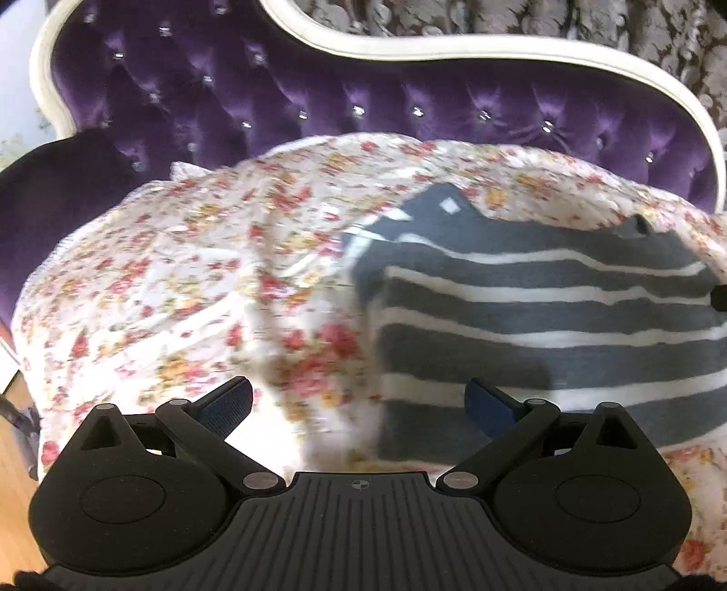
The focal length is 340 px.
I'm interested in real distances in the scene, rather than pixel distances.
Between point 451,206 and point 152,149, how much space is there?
51.4cm

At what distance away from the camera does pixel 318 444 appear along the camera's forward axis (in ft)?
0.534

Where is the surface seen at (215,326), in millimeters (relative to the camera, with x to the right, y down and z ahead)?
(-104, 17, 230)

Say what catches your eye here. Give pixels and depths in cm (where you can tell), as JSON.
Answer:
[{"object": "patterned curtain", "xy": [590, 27]}, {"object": "floral sheet", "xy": [181, 282], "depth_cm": 27.2}, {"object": "purple tufted sofa", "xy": [318, 90], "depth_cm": 44.7}]

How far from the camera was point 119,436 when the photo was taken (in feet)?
0.216

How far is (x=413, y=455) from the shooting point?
0.498 feet

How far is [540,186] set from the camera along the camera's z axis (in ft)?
1.125

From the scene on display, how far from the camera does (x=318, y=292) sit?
23.1 cm

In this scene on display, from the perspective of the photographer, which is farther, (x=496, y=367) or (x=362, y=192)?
(x=362, y=192)

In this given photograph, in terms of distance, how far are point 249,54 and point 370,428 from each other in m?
0.555

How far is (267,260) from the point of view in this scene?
0.259m

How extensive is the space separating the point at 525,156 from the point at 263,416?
1.435 ft

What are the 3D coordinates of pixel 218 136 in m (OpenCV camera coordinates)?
(-0.239, -0.284, 0.492)

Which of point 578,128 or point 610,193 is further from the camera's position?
point 578,128

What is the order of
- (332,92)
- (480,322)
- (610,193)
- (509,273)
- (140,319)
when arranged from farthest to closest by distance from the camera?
(332,92), (610,193), (140,319), (509,273), (480,322)

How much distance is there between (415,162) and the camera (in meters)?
0.392

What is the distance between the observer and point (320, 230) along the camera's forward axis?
0.992ft

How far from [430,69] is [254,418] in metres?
0.484
